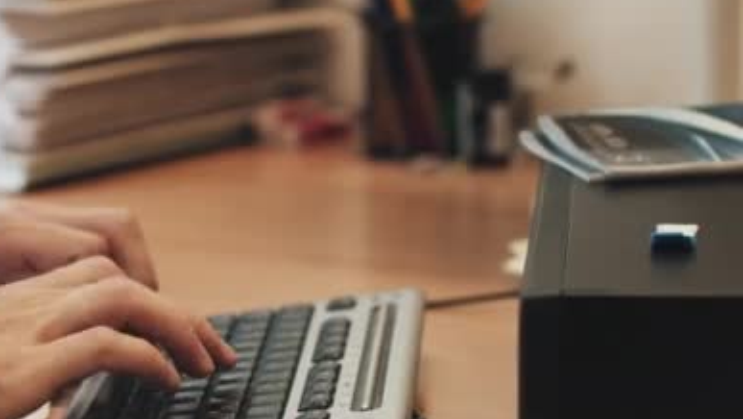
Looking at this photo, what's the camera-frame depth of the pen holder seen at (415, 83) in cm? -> 202cm
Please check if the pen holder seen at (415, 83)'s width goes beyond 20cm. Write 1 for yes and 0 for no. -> 0
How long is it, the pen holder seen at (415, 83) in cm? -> 11cm
